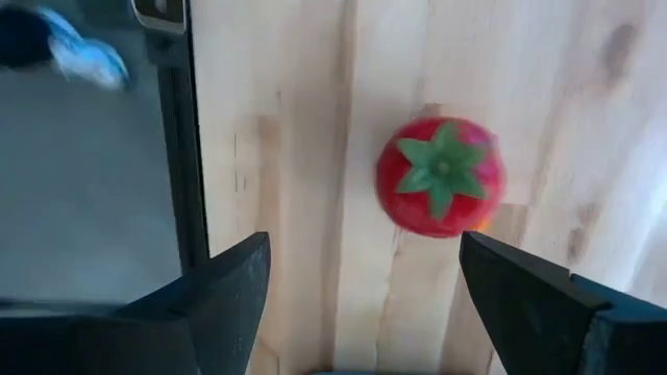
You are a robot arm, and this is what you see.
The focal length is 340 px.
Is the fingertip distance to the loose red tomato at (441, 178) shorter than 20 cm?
Yes.
